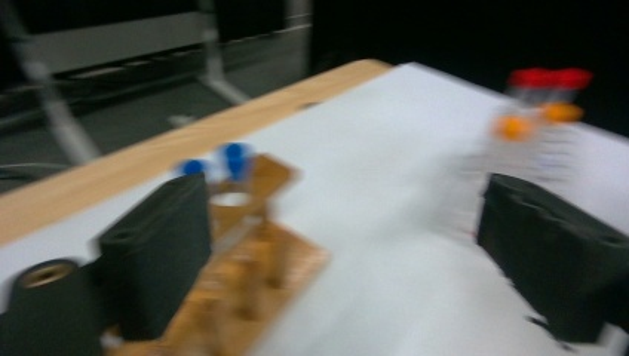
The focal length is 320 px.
need width of the orange cap at (514, 128)
I need it in inches. A rough figure will do. Reply in plain English.
Answer: The real-world width of the orange cap at (514, 128) is close to 1 in.
Tell me the distance from the camera to the orange cap at (514, 128). I need it in inches. A rough figure will do. Reply in plain English.
Answer: Judging by eye, the orange cap at (514, 128) is 9 in from the camera.
